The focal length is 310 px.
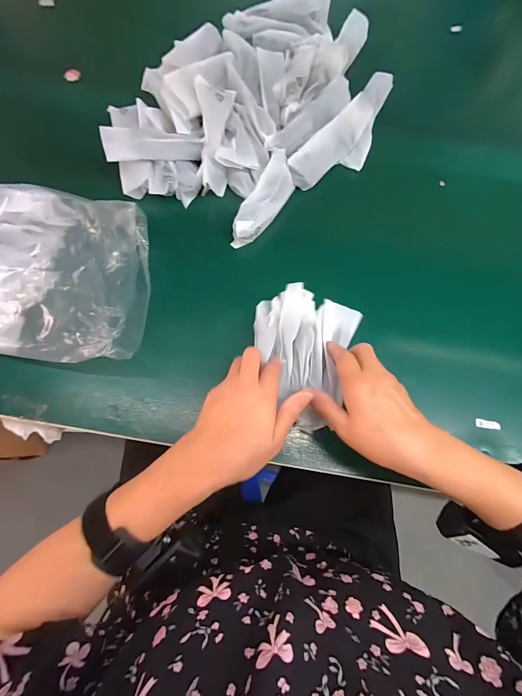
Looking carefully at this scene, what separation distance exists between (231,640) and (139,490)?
0.125m

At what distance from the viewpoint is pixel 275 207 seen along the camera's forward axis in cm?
42.9

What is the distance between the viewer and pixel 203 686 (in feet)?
0.576

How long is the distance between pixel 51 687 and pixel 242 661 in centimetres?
12.4

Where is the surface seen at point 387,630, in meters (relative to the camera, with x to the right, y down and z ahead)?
(0.083, 0.187, 0.206)

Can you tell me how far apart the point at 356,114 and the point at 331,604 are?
57.2cm

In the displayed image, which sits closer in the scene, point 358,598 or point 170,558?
point 358,598

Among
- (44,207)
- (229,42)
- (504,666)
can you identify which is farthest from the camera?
(229,42)

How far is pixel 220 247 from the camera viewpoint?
51.0cm

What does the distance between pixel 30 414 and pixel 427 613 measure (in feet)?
1.400

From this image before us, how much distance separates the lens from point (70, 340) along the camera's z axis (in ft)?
1.032

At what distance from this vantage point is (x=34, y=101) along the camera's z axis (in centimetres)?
84.5

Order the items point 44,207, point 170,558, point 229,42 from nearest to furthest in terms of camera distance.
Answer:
point 170,558, point 44,207, point 229,42

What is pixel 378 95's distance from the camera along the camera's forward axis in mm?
460

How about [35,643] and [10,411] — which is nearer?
[35,643]

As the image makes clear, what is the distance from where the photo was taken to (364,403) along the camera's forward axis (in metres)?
0.281

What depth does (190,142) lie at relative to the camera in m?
0.432

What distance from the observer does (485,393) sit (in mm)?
833

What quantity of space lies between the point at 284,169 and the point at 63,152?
3.040 feet

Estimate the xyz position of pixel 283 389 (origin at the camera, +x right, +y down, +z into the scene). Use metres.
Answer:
(0.025, 0.046, 0.349)

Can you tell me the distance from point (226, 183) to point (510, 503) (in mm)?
484

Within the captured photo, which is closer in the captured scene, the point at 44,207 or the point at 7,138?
the point at 44,207

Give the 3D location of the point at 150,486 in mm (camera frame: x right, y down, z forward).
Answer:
(-91, 115, 259)
